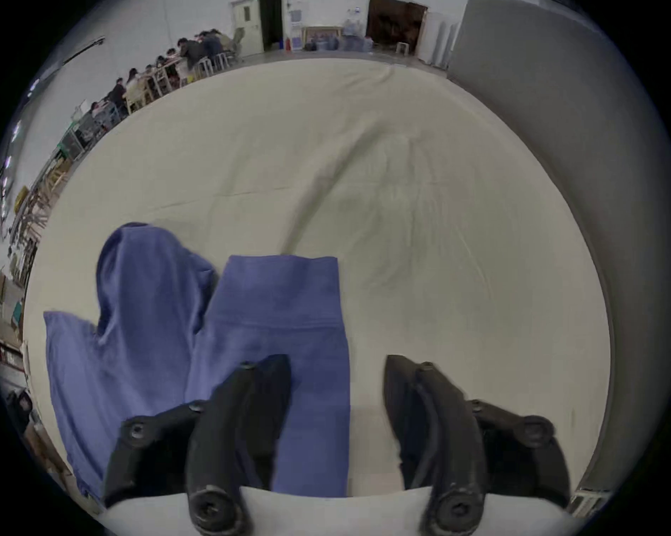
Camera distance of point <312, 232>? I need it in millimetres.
Roughly 163 millimetres from the viewpoint.
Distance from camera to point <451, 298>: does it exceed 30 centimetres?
No
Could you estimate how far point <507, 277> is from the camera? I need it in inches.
Maybe 6.0 inches.
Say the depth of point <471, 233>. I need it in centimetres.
That's 17.0 centimetres.
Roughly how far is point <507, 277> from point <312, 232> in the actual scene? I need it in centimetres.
About 19.5 centimetres apart.
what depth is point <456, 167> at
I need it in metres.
It's 0.212 metres away.
